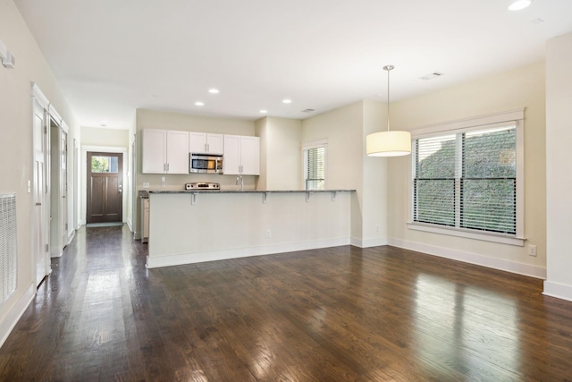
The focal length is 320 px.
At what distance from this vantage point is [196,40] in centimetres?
347

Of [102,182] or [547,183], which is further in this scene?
[102,182]

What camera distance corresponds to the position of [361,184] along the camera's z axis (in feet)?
19.2

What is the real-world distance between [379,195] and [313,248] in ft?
5.22

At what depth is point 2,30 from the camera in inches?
97.3

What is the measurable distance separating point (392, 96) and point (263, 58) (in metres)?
2.63

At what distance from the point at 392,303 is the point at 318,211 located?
9.29 feet

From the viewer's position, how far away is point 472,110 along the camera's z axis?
4707 millimetres

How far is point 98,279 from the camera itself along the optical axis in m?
3.85

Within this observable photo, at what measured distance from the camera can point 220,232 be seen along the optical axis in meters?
4.89

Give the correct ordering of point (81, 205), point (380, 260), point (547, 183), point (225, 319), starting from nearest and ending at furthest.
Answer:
point (225, 319) → point (547, 183) → point (380, 260) → point (81, 205)

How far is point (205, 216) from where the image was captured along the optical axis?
187 inches

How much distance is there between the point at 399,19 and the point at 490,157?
2603 mm

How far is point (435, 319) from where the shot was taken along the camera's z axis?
2742mm

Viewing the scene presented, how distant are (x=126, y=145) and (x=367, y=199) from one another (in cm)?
708

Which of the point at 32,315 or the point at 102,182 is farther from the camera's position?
the point at 102,182

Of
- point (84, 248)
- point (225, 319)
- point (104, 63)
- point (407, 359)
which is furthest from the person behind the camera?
point (84, 248)

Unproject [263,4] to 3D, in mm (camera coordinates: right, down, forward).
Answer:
(-196, -1597, 2787)

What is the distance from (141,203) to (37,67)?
323 cm

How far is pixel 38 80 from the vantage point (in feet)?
12.1

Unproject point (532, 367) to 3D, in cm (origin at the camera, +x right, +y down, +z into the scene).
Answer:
(154, 110, 203)

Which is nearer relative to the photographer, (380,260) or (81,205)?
(380,260)

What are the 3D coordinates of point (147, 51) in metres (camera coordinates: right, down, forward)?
(-1.61, -1.61, 3.75)
